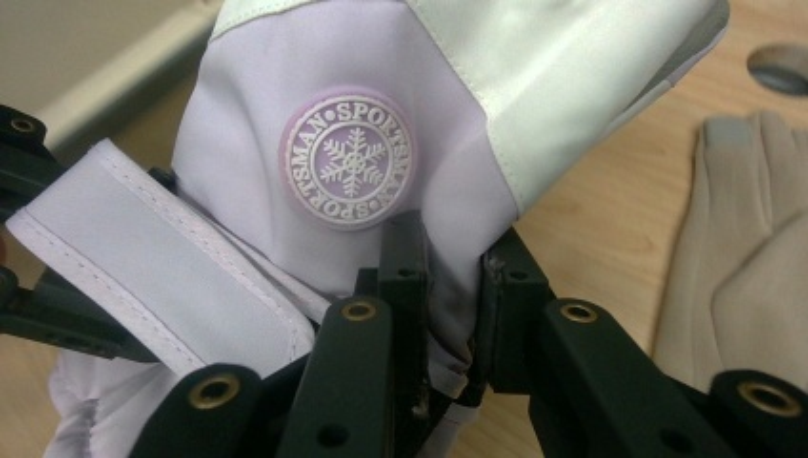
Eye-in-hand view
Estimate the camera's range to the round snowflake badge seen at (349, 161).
84 mm or so.

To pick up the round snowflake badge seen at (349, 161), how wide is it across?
Something like 26 mm.

